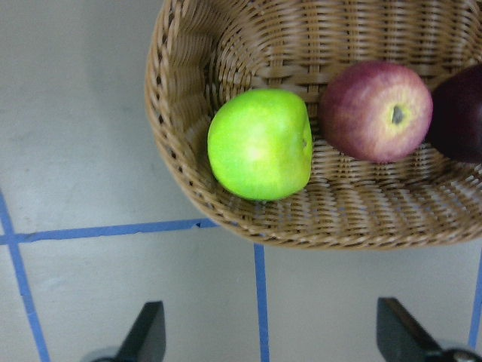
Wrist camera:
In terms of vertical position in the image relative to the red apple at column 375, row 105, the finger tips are further down.
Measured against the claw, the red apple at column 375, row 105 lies right.
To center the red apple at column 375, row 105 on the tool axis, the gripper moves 0.079 m right and 0.100 m up.
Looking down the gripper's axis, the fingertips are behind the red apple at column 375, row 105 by 0.092 m.
